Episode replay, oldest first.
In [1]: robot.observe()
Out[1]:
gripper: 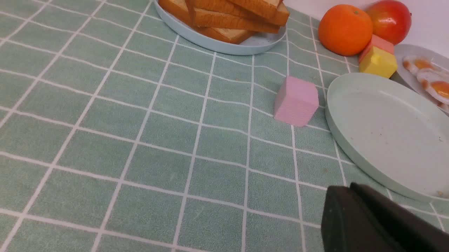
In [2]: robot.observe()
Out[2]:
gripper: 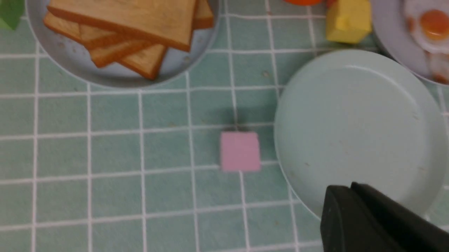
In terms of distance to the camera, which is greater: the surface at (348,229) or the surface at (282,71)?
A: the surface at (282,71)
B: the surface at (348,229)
A
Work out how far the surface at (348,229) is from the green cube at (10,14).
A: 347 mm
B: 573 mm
A
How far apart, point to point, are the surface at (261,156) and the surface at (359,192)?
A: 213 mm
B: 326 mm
A
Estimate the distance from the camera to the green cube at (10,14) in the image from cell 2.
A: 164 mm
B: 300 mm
B
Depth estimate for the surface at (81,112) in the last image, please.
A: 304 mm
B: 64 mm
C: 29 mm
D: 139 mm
A
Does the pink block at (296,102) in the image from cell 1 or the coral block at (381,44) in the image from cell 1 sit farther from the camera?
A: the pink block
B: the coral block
B
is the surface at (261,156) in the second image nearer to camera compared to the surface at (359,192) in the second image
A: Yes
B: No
B
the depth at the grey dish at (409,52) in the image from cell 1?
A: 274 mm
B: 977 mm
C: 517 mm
C
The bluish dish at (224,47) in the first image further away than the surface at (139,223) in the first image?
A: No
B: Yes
B
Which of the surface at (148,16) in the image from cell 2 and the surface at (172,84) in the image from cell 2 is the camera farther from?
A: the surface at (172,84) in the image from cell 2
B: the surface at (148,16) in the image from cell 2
A
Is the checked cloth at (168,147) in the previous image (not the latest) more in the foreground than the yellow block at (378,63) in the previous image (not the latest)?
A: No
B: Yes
B
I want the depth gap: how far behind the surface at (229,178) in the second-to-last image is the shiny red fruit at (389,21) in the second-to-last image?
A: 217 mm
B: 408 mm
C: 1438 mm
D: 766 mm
A
